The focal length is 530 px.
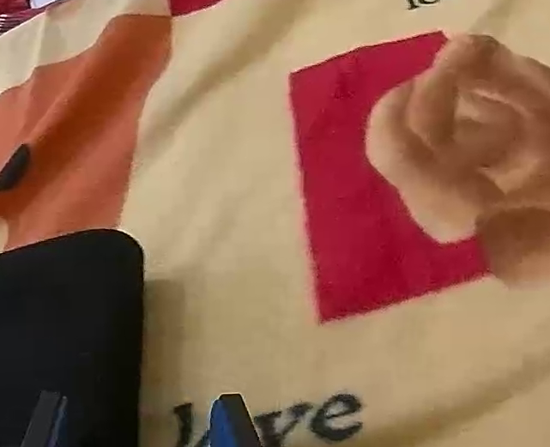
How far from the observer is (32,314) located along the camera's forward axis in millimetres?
152

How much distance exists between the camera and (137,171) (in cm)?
24.7

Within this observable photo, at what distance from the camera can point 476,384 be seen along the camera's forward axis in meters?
0.127

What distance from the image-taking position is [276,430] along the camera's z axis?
133mm

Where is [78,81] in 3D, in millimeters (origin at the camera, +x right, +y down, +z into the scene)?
(-116, -89, 300)

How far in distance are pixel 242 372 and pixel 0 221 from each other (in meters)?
0.173

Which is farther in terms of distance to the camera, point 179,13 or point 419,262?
point 179,13

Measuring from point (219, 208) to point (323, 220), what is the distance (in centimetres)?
4.5

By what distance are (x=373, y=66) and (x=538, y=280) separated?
0.144 metres

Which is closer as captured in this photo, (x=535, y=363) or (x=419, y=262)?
(x=535, y=363)

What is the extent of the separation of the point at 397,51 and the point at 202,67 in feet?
0.357

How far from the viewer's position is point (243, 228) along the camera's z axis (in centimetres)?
19.6

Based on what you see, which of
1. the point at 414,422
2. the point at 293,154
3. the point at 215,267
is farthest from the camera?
the point at 293,154

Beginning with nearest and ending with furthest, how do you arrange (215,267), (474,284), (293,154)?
(474,284), (215,267), (293,154)

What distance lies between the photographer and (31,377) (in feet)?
0.445

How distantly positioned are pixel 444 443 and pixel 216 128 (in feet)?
0.592

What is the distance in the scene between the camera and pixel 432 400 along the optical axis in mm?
127

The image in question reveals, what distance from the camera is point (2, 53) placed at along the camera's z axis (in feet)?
1.224

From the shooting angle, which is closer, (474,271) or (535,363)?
(535,363)

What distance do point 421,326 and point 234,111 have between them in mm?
155

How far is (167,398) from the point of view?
15.0 centimetres

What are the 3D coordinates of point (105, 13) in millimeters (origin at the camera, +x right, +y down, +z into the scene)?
(-113, -154, 345)

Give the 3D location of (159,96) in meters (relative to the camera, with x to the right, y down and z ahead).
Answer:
(-0.061, -0.070, 0.280)
